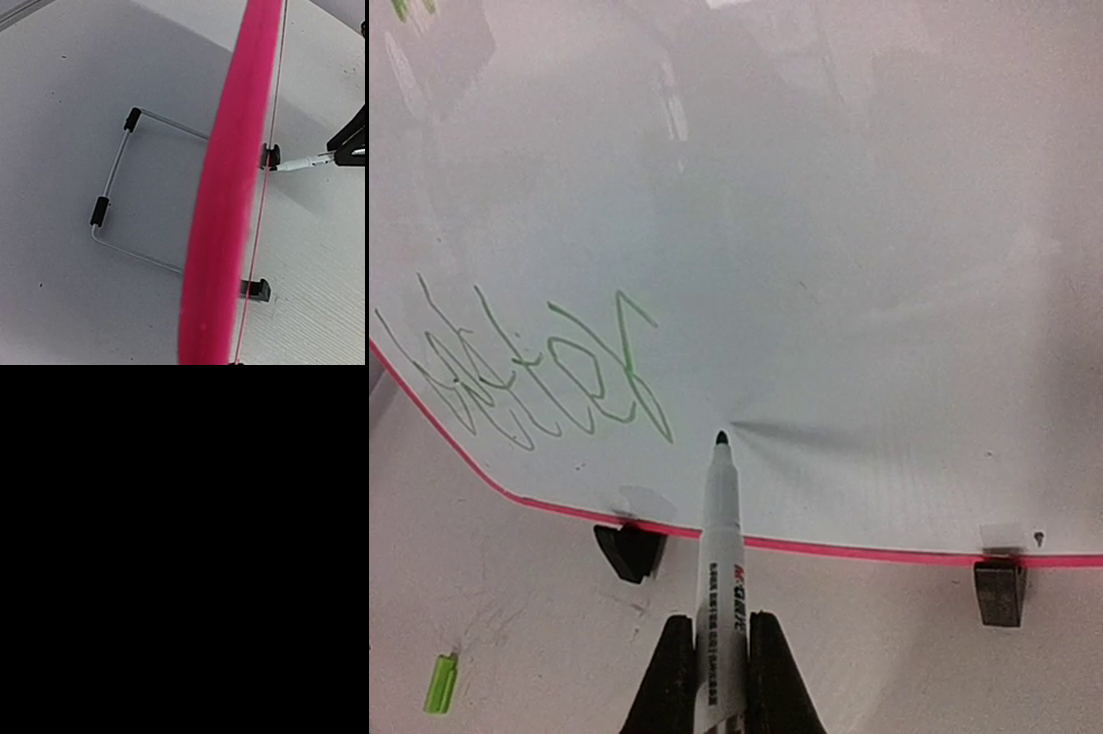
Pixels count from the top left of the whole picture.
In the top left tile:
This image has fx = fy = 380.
Seen from the camera, which is farther off, the point at 170,122 or the point at 339,297? Format: JSON
Answer: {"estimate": "point at 170,122"}
Of the point at 258,266 and the point at 205,48, is the latter farther from the camera? Format: JSON
Answer: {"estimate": true}
Work out how far the point at 58,234 is from the camera's viewpoint. Use millimetres. Format: JSON
Answer: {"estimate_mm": 335}
What's the camera's distance to the point at 55,261? Use millimetres. Format: JSON
Answer: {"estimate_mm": 323}
Work out how far the point at 133,204 is from the camera's viewpoint. Use millimetres. Format: JSON
Answer: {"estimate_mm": 367}
